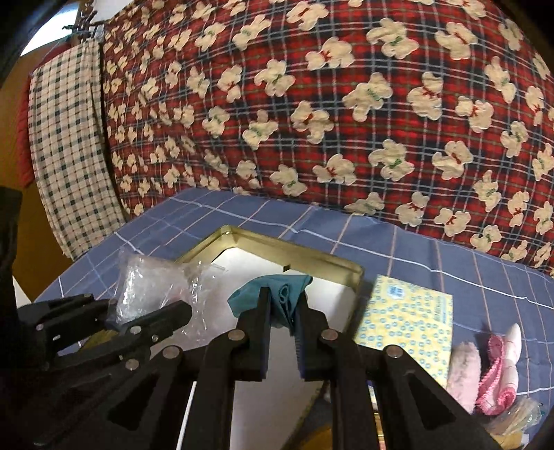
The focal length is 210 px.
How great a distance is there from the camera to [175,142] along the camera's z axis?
514 mm

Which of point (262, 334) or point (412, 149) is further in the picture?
point (412, 149)

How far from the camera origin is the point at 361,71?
22.3 cm

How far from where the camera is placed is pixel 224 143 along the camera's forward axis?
41.3 centimetres

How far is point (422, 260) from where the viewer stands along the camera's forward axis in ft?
0.92

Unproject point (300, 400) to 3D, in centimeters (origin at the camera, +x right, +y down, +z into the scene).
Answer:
(1.7, 13.7, 14.1)

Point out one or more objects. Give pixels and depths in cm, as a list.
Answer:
- teal cloth [277, 289]: 10.9 cm

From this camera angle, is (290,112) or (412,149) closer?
(412,149)

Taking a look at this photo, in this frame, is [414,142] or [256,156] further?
[256,156]

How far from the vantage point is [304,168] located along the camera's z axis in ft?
1.23

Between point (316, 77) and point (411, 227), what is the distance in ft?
1.03

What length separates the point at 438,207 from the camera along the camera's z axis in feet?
0.99

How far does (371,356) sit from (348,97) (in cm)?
32.9

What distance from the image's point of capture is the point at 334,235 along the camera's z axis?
34.6cm

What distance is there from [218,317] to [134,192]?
770mm

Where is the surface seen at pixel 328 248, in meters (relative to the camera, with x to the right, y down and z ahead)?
(0.075, 0.016, 0.319)

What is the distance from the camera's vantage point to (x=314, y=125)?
31.4 centimetres

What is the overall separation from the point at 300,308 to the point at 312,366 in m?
0.03
